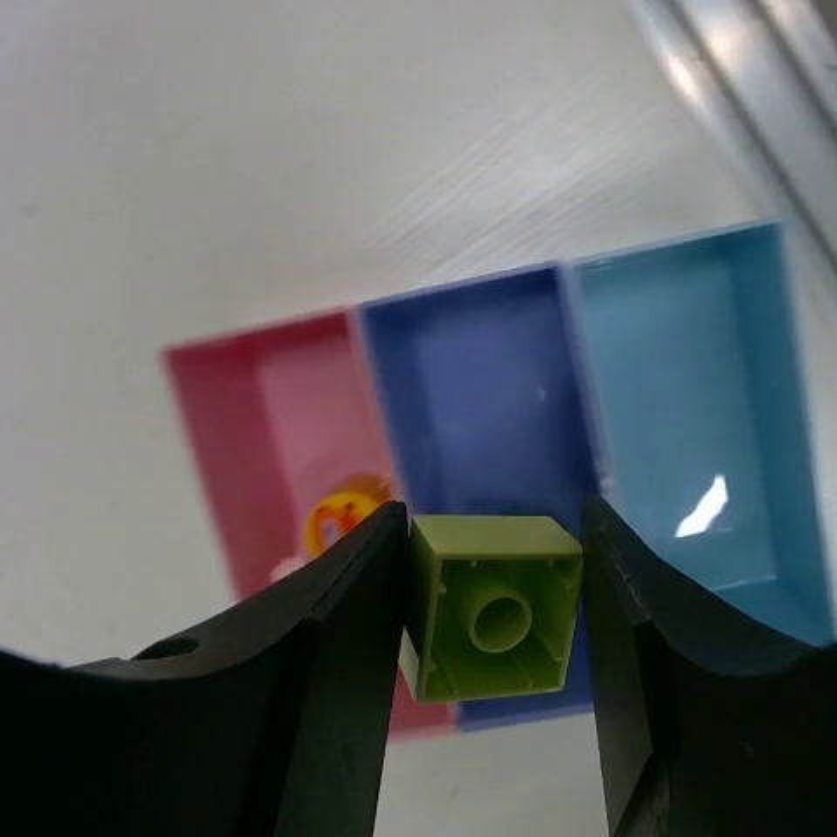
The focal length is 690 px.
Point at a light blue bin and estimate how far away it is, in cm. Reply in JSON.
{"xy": [687, 347], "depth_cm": 30.3}
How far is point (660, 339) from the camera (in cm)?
30.3
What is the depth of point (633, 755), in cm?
7.2
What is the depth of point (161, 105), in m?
0.299
